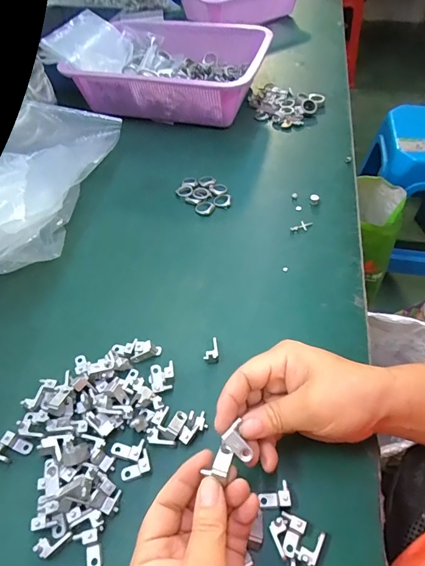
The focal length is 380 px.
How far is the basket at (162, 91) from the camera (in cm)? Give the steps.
Endpoints: (56, 66), (254, 78)
Physical size ≈ 33.5 cm
Size in the image = √((254 − 56)² + (78 − 66)²) = 198 px
Depth = focal length × physical size / size in the image = 380 × 33.5 / 198 = 64.3 cm
